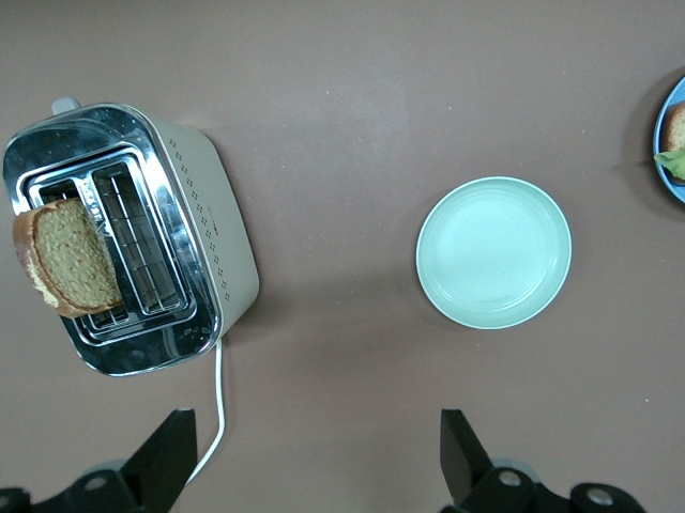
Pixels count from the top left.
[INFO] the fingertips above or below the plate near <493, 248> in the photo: Below
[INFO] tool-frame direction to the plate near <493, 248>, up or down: Up
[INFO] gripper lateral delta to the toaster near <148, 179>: 167mm left
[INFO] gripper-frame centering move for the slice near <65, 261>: 235mm left, then 45mm up
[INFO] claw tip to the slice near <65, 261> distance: 311mm
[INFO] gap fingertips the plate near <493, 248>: 444mm
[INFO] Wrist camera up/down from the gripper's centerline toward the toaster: Up
